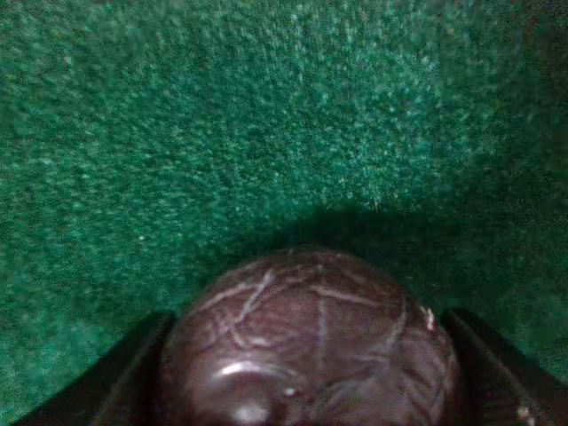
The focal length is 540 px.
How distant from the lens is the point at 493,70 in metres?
0.124

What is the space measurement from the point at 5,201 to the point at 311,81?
0.077 meters

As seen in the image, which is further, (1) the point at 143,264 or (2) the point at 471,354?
(1) the point at 143,264

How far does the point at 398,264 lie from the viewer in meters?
0.136

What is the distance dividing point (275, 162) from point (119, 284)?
0.050 meters

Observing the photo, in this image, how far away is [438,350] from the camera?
3.49 inches

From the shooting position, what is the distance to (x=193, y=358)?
0.277ft

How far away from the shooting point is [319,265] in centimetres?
9.2

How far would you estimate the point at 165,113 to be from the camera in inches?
4.88

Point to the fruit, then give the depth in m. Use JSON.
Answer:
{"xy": [311, 347], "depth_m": 0.080}

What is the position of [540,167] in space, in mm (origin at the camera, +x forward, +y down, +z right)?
(131, -12, 61)

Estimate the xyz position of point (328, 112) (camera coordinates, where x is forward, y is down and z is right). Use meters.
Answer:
(0.125, -0.024, 0.009)

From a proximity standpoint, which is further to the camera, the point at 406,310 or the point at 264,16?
the point at 264,16

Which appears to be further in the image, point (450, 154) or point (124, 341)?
point (450, 154)

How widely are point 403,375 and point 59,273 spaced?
0.297 feet

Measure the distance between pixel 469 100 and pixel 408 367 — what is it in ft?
0.231

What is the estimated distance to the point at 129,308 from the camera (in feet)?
0.448

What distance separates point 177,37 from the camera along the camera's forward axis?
0.392ft
